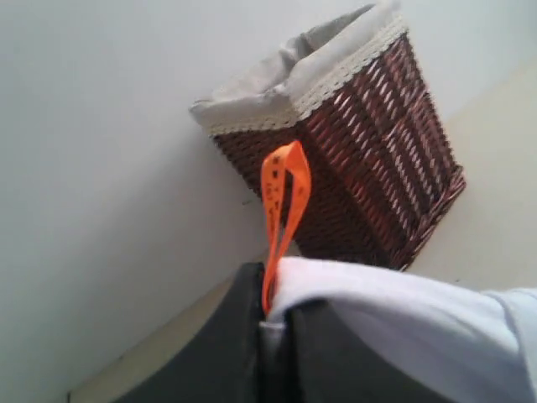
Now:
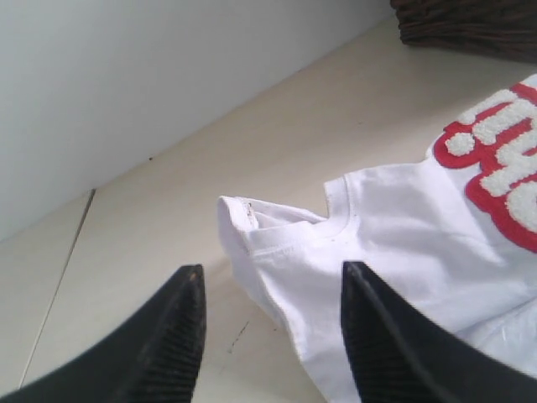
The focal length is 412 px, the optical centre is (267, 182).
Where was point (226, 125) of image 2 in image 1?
[183, 327]
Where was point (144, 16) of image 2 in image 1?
[121, 259]
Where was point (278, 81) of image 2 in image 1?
[221, 285]
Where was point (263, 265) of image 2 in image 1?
out of view
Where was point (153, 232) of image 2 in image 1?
out of view
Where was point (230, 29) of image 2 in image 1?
[184, 257]
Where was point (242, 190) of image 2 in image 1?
hidden
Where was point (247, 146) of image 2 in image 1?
hidden
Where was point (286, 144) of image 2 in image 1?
hidden
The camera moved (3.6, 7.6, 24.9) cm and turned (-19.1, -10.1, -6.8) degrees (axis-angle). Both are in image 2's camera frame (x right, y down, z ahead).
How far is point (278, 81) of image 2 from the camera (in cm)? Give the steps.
In image 1: (221, 285)
Lens distortion: small
Corrected for the turn = (221, 285) rotated by (19.1, 10.1, 6.8) degrees = (291, 144)
Parallax in y = 144 - 81 = 63 px
Pixels from centre = 144 - 182 = -38 px
Depth = (focal length * move down - pixels from centre * move ahead) / parallax = (412 * 7.6 - (-38) * 24.9) / 63 = (3131.2 - (-946.2)) / 63 = 4077.4 / 63 = 64.7 cm
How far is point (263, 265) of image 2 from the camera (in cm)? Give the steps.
In image 1: out of view, so can't triangulate
Estimated depth ~ 27.6 cm
